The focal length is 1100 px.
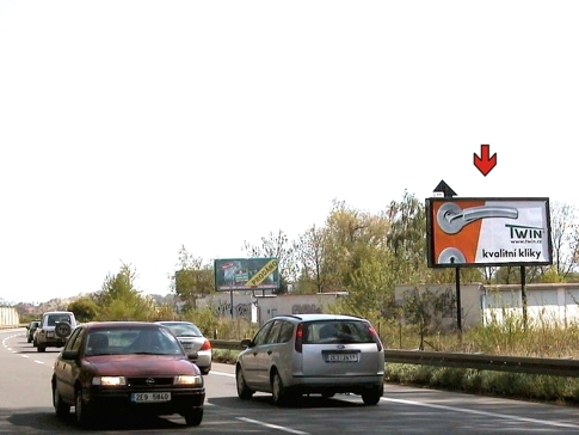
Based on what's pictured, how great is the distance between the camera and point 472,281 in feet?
203

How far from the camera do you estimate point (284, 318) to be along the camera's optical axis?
21.0 metres

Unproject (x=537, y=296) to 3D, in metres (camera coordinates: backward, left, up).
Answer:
(-55.98, -12.62, -4.04)

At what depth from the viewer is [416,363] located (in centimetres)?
2637

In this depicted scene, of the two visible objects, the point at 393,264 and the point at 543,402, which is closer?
the point at 543,402

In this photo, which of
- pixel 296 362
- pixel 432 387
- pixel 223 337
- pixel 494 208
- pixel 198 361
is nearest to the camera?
pixel 296 362

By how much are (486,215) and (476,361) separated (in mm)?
13545

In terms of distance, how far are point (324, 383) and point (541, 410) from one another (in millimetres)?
3770

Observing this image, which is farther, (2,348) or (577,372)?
(2,348)

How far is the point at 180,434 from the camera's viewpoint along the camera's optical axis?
15070 millimetres

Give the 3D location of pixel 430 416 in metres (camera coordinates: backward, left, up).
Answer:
(-17.56, -2.25, -3.17)

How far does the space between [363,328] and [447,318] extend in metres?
29.4

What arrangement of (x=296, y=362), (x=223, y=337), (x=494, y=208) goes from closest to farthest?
(x=296, y=362) → (x=494, y=208) → (x=223, y=337)

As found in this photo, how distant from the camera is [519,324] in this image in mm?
27994

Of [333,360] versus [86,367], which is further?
[333,360]

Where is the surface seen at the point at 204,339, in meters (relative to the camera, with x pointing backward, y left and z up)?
(-31.20, 2.40, -3.47)

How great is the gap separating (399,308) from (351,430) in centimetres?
2875

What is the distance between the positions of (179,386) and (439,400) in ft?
22.9

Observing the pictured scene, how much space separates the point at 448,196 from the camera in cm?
3649

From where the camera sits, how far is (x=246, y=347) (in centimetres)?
2252

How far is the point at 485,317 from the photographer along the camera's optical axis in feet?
113

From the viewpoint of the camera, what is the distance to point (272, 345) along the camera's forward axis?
2060 centimetres

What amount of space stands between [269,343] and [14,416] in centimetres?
530
